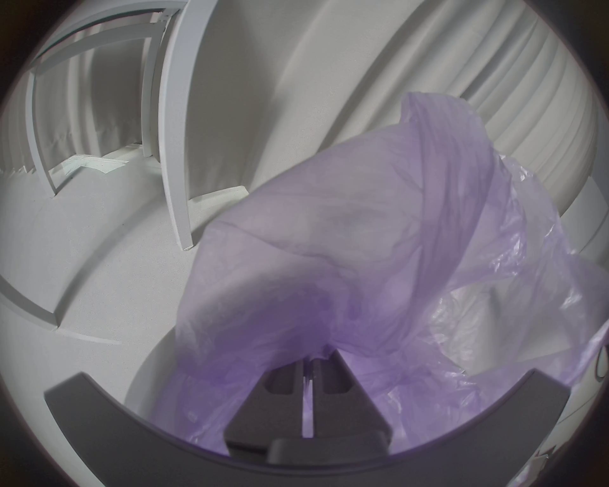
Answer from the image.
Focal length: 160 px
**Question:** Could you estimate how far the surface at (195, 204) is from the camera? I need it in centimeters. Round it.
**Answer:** 35 centimeters

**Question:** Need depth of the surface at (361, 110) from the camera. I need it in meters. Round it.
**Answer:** 0.26 meters

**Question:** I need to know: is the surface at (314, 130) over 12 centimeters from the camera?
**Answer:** yes

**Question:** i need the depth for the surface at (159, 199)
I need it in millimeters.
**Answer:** 308 millimeters

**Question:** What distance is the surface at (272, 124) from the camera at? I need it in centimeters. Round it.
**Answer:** 28 centimeters

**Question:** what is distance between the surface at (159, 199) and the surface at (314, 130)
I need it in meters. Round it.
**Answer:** 0.38 meters

